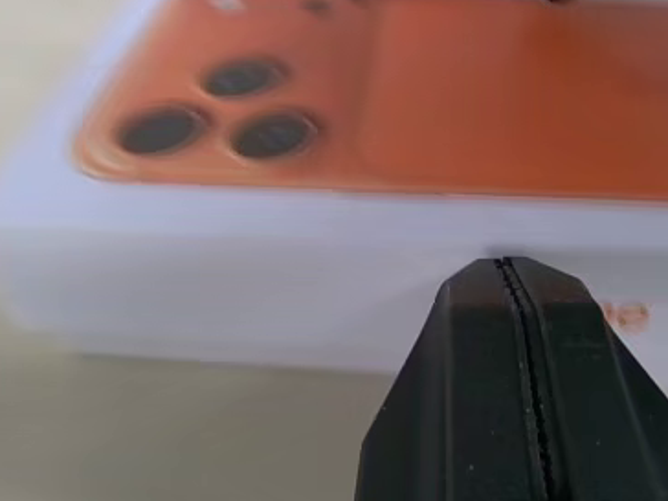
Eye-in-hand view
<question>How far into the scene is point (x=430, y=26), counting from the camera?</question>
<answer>5.2 in</answer>
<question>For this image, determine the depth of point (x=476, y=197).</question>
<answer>3.9 in</answer>
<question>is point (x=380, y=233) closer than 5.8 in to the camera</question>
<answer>Yes</answer>
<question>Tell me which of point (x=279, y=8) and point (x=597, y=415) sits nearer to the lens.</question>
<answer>Point (x=597, y=415)</answer>
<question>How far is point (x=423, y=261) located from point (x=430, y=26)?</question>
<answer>2.1 in</answer>
